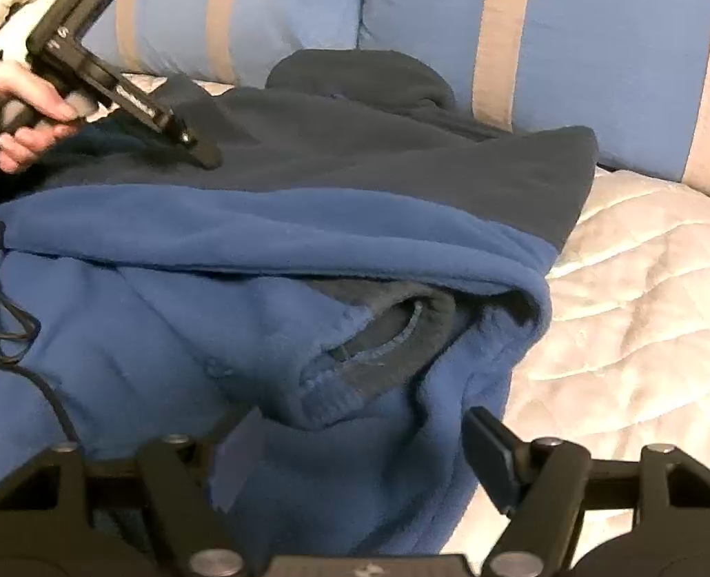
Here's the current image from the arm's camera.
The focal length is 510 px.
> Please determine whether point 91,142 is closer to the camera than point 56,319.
no
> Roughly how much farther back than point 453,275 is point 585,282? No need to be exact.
82 mm
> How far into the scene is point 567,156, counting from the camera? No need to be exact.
362 mm
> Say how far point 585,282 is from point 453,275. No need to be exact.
136 mm
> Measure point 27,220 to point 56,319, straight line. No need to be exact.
118 mm
